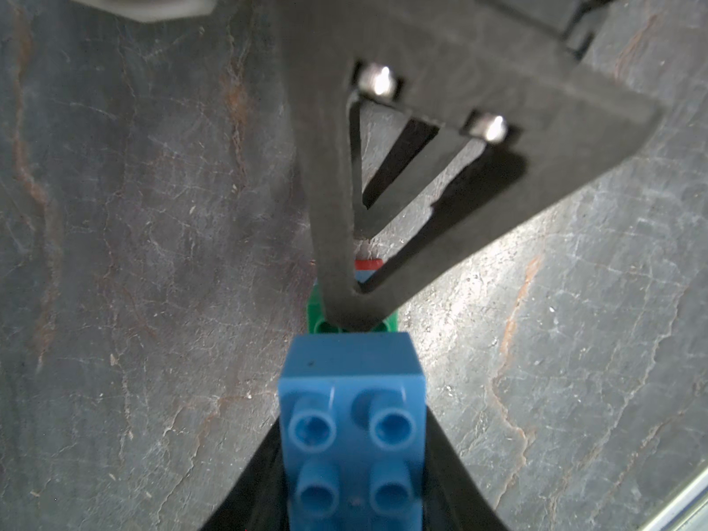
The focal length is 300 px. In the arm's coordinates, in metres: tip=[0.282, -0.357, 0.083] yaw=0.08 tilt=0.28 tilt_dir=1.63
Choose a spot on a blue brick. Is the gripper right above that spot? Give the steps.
Blue brick: pixel (353, 380)
Going straight down, the gripper lands at: (350, 426)
Offset right in the image ≈ 0.001 m
Offset up in the image ≈ 0.028 m
Image right, in the arm's axes = (cos(yaw), sin(yaw)) = (cos(0.08), sin(0.08)) = (0.997, 0.080)
Image up, in the arm's axes = (-sin(yaw), cos(yaw)) = (-0.080, 0.997)
Move = offset right × image right + offset up × image up = 0.001 × (0.997, 0.080) + 0.028 × (-0.080, 0.997) = (-0.001, 0.028) m
Target = tip + move = (0.282, -0.357) + (-0.001, 0.028) = (0.281, -0.329) m
Length of the move = √((-0.001)² + 0.028²) = 0.028 m
Lined up (within 0.02 m)? 0.028 ≥ 0.02, so no
